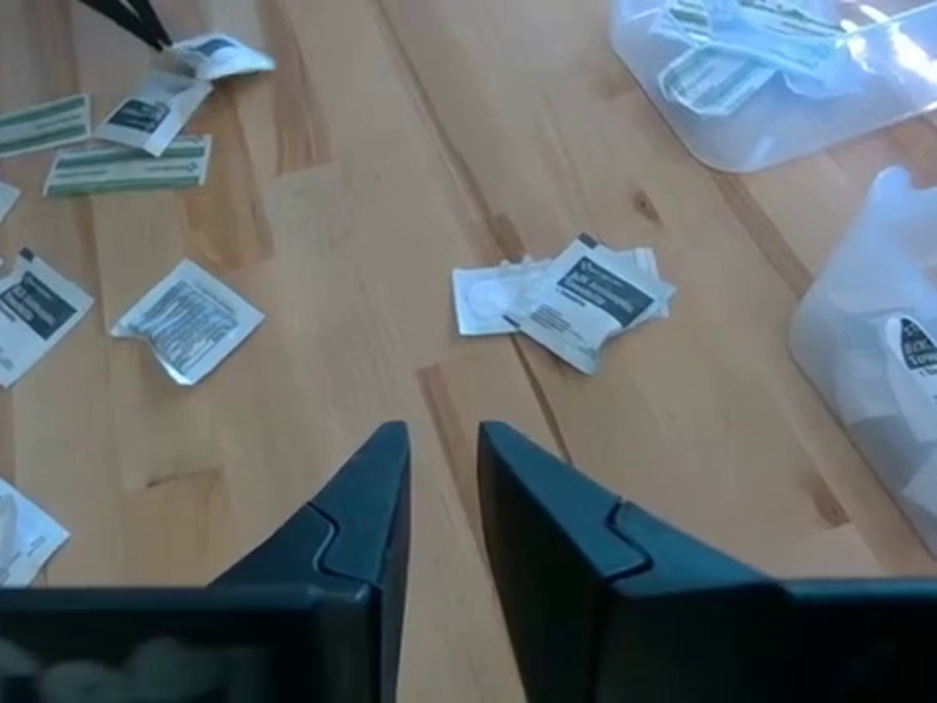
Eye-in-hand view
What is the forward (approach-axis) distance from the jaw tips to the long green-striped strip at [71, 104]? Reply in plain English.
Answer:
29.7cm ahead.
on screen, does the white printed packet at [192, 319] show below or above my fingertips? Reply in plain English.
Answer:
The white printed packet at [192, 319] appears above the fingertips in the picture.
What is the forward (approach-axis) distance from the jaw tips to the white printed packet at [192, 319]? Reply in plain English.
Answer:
18.3cm ahead.
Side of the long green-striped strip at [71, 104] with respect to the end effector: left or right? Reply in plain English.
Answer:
Looks like left.
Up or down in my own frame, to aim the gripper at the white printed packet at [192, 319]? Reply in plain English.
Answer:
Move down.
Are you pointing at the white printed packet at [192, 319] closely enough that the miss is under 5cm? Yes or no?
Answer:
no
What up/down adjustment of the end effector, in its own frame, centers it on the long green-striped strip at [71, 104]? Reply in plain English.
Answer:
It's 5.9cm up.
